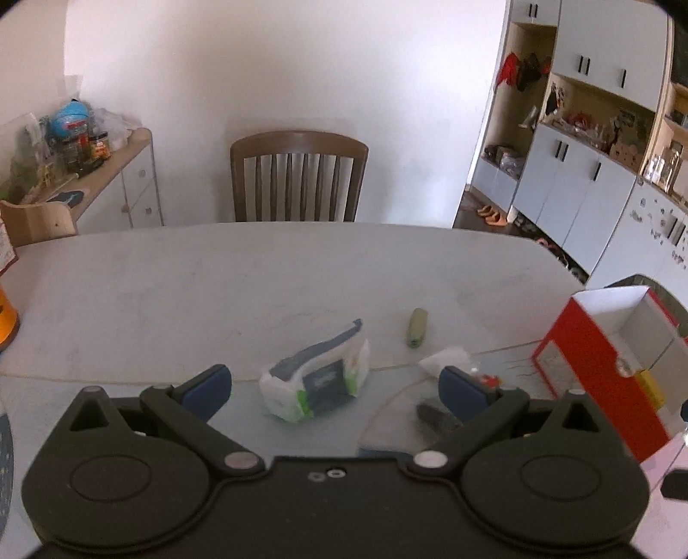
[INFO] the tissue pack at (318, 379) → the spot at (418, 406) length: 0.095 meters
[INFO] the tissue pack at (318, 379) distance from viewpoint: 0.268 meters
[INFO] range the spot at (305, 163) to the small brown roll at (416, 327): 0.857 meters
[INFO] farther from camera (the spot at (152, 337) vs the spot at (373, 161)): The spot at (373, 161)
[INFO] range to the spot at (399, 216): 1.367 meters
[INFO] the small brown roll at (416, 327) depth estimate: 0.354 meters
